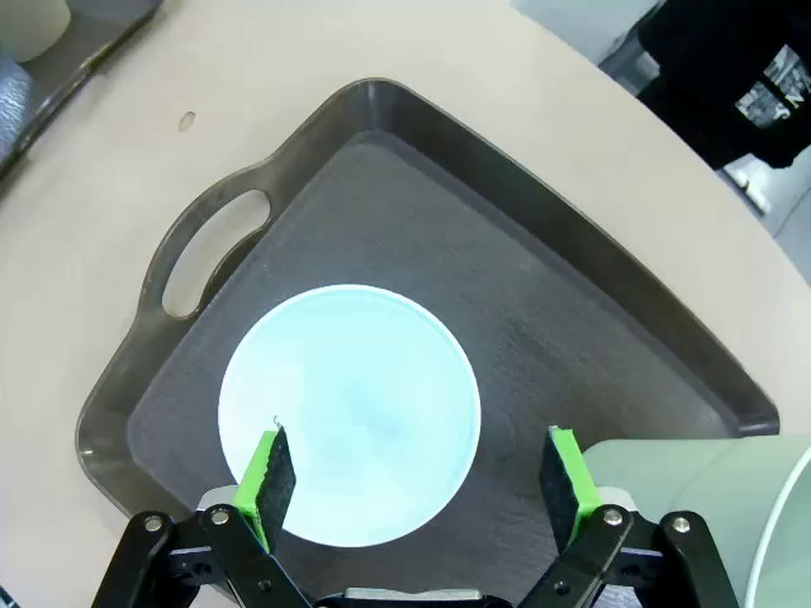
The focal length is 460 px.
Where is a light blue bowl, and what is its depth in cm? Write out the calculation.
Position in the image: (364, 376)
Endpoints: (260, 320), (443, 507)
Size in pixels = sqrt((443 - 260)^2 + (507 - 320)^2) = 262 px
True size ≈ 11.3 cm
Depth = focal length * true size / size in pixels = 460 * 11.3 / 262 = 19.8 cm
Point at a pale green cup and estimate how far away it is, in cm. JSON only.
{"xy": [748, 487], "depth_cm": 11.3}
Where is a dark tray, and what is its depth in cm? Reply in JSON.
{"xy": [389, 196], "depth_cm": 26.4}
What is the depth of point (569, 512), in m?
0.102
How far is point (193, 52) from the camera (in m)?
0.268
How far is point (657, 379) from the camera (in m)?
0.268
